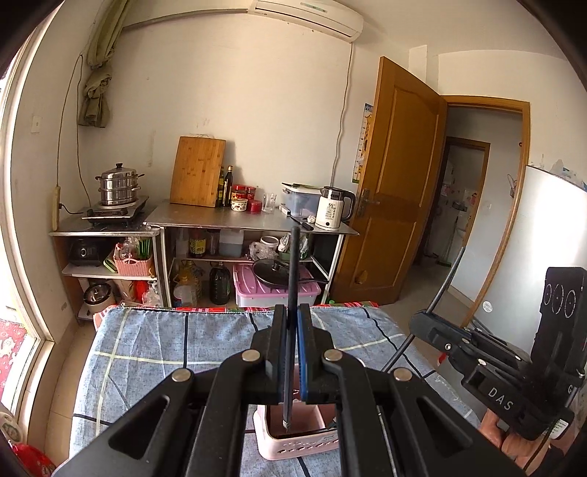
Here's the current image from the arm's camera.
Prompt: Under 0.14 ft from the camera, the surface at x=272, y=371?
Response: no

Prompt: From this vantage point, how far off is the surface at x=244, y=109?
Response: about 4.0 ft

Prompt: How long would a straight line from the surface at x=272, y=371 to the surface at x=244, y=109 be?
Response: about 5.0 ft

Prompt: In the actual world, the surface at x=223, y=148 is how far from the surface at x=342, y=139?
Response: about 2.9 ft

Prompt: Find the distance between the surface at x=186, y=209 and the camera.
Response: about 4.0 ft

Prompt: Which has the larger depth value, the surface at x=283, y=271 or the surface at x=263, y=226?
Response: the surface at x=283, y=271

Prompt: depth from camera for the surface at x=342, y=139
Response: about 5.0 ft

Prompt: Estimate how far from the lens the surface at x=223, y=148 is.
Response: about 4.1 ft

